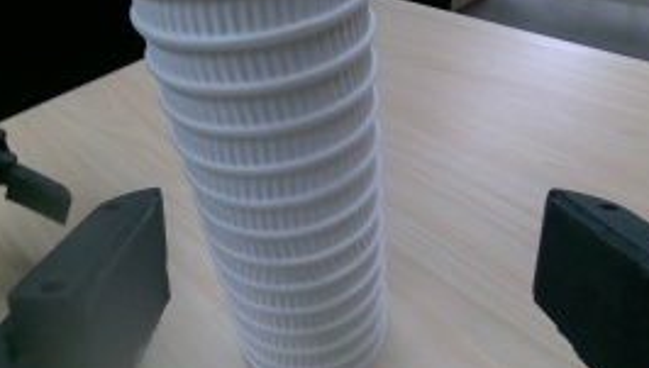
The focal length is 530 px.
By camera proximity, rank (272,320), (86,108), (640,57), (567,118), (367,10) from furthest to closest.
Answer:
(640,57)
(86,108)
(567,118)
(272,320)
(367,10)

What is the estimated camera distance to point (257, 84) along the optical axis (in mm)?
154

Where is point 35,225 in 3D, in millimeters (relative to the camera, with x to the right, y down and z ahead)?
(-209, 30, 374)

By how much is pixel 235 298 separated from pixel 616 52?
190.1 cm

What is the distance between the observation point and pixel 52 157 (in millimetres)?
441

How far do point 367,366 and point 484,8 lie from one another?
213.7 centimetres

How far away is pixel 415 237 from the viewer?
1.079ft

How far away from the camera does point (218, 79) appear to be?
15.5 centimetres

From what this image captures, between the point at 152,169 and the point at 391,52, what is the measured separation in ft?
0.840

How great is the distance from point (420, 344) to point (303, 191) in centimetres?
13.2

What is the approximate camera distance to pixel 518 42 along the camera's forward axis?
0.512 meters

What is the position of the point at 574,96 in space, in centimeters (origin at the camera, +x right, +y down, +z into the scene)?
(20.1, -7.1, 43.3)

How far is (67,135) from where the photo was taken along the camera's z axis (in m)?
0.464

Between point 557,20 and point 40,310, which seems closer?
point 40,310

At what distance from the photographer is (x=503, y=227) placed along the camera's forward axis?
0.328m

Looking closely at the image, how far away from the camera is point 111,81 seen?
1.757 feet

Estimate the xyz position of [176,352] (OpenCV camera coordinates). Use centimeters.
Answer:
(-7.9, 9.0, 27.9)

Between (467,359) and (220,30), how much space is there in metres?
0.200

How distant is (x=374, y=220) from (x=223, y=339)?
0.123 meters

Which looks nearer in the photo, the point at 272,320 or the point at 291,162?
the point at 291,162

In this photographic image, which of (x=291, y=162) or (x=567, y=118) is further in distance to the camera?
(x=567, y=118)

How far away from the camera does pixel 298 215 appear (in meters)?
0.187

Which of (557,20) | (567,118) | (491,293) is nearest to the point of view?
(491,293)
